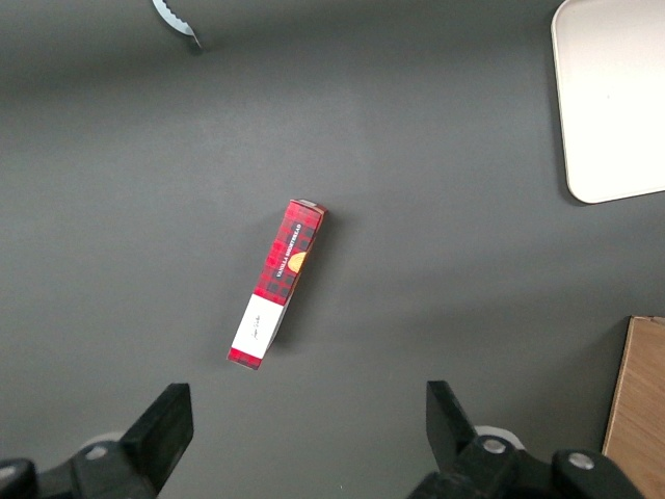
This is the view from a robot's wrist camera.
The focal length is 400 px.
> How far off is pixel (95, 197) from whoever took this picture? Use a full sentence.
Measured from the camera, pixel (95, 197) is 55.1 cm away.
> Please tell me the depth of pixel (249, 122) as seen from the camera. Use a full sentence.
The photo places pixel (249, 122) at a depth of 53.0 cm.
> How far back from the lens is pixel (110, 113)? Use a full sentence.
Pixel (110, 113) is at a depth of 53.3 cm.
